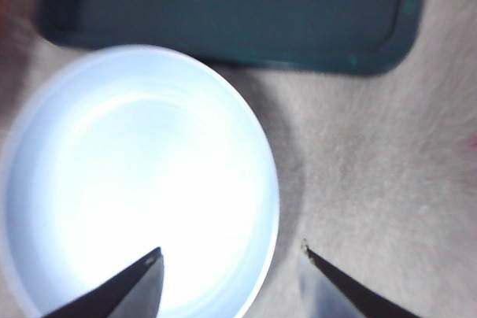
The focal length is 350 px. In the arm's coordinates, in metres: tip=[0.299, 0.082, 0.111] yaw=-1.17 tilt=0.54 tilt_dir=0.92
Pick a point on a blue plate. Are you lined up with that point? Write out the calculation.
Blue plate: at (44, 142)
Where the gripper would land: (278, 250)
Error right in the picture ≈ -0.175 m
Error up in the picture ≈ 0.075 m
Picture right, in the arm's axes = (cos(yaw), sin(yaw)) = (cos(-1.17), sin(-1.17)) = (0.390, -0.921)
Picture up, in the arm's axes = (-sin(yaw), cos(yaw)) = (0.921, 0.390)
Move = error right * picture right + error up * picture up = -0.175 * (0.390, -0.921) + 0.075 * (0.921, 0.390) = (0.001, 0.190) m
New position = tip + move = (0.299, 0.082) + (0.001, 0.190) = (0.300, 0.272) m
Length of the move = sqrt(0.001^2 + 0.190^2) = 0.190 m
Lined up (within 0.02 m)? 0.190 >= 0.02, so no
